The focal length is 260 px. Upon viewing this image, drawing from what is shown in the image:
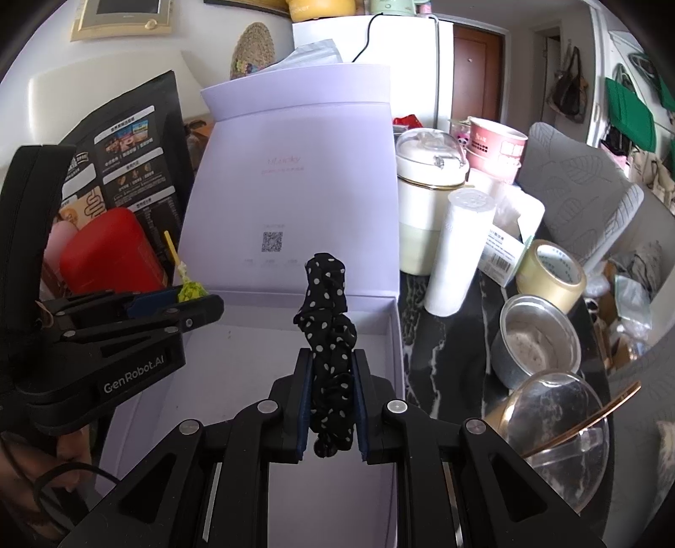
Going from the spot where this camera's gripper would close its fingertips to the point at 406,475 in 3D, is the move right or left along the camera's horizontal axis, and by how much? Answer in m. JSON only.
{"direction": "right", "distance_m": 0.017}

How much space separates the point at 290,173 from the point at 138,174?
180mm

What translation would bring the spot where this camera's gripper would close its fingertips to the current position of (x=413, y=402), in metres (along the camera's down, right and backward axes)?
(0.063, 0.070, -0.074)

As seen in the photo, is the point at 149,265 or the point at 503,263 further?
the point at 503,263

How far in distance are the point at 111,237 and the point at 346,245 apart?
8.28 inches

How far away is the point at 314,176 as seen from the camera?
233 mm

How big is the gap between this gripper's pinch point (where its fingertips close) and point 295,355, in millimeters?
119

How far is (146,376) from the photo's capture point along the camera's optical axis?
81mm

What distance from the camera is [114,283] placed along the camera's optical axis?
0.564 feet

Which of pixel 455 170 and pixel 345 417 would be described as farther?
pixel 455 170

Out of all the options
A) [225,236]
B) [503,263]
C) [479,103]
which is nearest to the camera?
[225,236]

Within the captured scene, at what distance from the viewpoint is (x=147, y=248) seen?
20.9cm

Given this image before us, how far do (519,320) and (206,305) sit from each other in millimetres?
278

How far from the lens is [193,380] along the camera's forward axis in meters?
0.222

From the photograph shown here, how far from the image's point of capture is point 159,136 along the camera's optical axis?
0.200 meters

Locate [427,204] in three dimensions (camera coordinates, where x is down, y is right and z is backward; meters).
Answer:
(-0.080, 0.092, -0.230)

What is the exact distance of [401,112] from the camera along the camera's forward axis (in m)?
0.669

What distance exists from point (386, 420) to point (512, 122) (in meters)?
3.570

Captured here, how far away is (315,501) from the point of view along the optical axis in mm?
146

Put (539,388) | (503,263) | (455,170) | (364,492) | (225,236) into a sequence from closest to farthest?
(539,388), (364,492), (455,170), (225,236), (503,263)

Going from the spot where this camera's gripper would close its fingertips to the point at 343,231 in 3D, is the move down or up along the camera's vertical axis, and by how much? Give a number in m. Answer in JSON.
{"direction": "up", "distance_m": 0.085}

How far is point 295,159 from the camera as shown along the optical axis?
239 millimetres

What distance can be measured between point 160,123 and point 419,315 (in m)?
0.356

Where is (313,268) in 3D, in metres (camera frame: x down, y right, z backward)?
(-0.010, -0.010, -0.139)

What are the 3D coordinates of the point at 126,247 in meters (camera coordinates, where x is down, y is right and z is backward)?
(-0.036, -0.182, -0.176)

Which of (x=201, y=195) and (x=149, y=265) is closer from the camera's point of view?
(x=149, y=265)

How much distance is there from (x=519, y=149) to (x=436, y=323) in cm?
25.9
